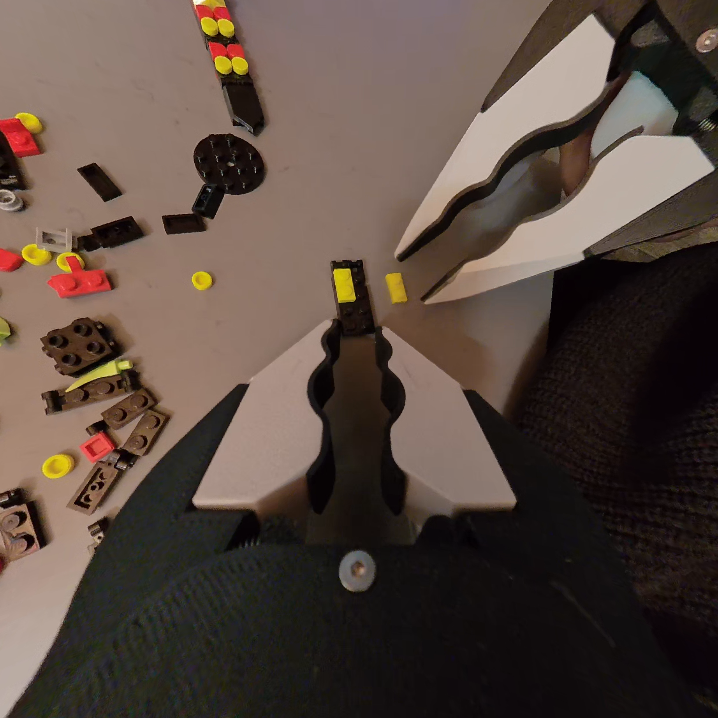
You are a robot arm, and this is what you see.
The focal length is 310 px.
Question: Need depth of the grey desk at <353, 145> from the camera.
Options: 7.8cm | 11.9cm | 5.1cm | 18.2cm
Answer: 18.2cm

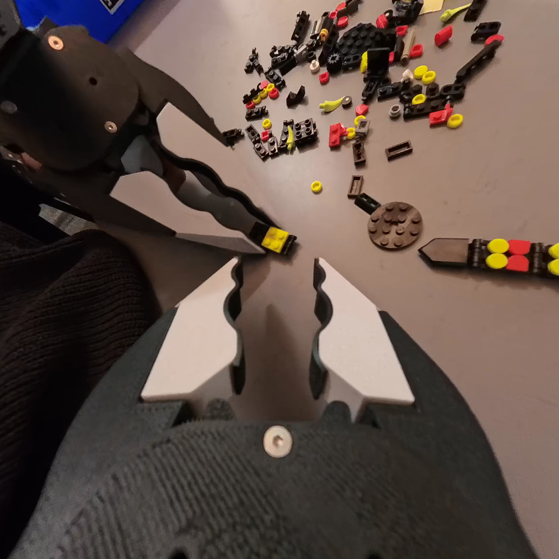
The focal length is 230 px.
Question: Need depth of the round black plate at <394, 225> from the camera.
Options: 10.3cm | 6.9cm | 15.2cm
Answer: 15.2cm

